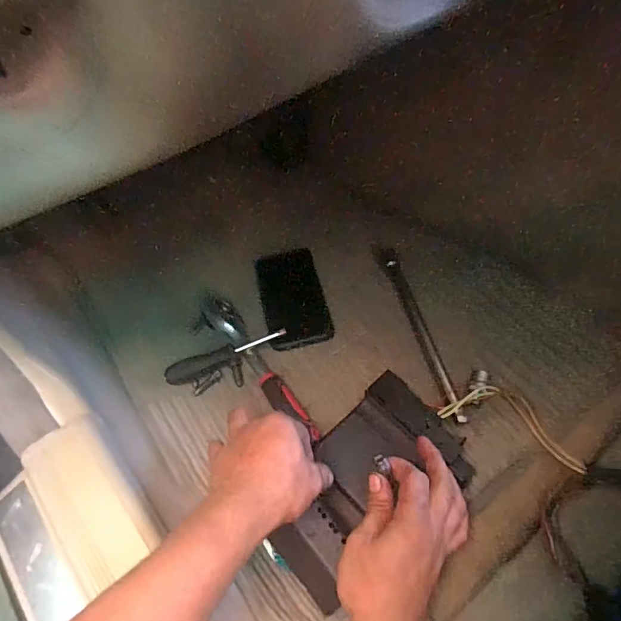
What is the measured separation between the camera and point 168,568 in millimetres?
267

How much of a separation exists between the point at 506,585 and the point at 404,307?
299 mm

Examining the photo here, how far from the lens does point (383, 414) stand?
18.91 inches

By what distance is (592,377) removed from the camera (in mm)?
503

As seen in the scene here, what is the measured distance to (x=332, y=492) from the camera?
0.44 m

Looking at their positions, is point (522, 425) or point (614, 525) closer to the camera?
point (614, 525)

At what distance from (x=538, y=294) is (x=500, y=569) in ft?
0.97

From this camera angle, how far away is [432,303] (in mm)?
590

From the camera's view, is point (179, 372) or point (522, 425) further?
point (179, 372)

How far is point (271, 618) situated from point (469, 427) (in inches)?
10.27

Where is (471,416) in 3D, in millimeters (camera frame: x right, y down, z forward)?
(170, 113, 499)

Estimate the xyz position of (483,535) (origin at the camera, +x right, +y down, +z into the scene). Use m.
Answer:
(0.162, 0.211, 0.441)

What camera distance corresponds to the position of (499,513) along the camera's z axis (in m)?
0.45

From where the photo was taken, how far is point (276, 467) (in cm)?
34.7

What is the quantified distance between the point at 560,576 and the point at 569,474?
91 mm

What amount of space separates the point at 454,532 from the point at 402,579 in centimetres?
7.6

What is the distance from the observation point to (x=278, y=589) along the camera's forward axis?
41.0 cm

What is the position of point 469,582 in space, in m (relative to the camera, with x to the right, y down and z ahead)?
(0.143, 0.244, 0.422)

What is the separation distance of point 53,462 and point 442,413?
0.36 meters

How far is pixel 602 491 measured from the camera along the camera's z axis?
428 mm

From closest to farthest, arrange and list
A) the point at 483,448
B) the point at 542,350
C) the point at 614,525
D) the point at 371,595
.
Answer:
the point at 371,595 < the point at 614,525 < the point at 483,448 < the point at 542,350

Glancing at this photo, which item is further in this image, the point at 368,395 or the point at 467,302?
the point at 467,302

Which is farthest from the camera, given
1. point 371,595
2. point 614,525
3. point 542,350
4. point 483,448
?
point 542,350
